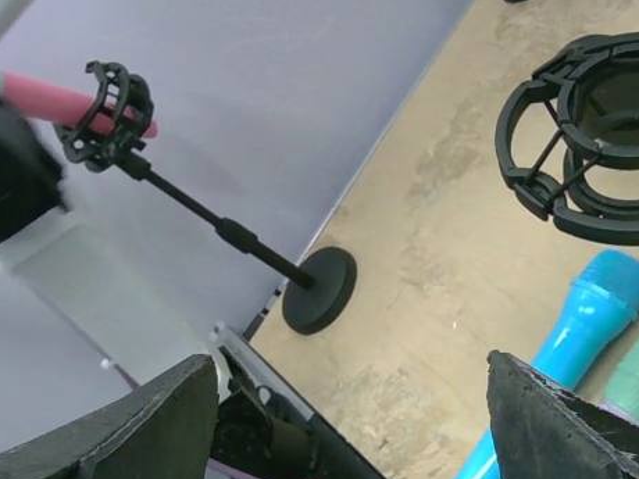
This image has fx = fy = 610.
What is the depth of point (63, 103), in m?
0.54
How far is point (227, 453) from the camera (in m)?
0.48
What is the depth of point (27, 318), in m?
0.69
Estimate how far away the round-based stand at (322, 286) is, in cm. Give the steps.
Actual size ≈ 10.6 cm
Endpoints: (295, 329), (345, 251)
Size in the image = √((345 - 295)² + (329 - 251)²) = 93 px
Distance from the camera = focal length × actual size / size in the image = 610 × 10.6 / 93 = 69.5 cm
